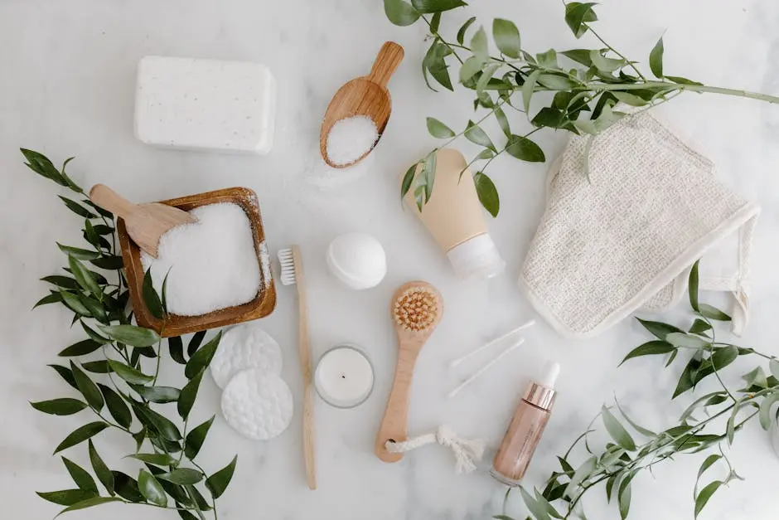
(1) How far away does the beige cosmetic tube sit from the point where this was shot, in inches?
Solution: The camera is 30.7 inches from the beige cosmetic tube.
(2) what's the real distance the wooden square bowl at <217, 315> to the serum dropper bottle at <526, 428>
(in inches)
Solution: Somewhere around 9.9 inches.
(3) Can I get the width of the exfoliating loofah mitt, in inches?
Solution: I'd put it at 6.9 inches.
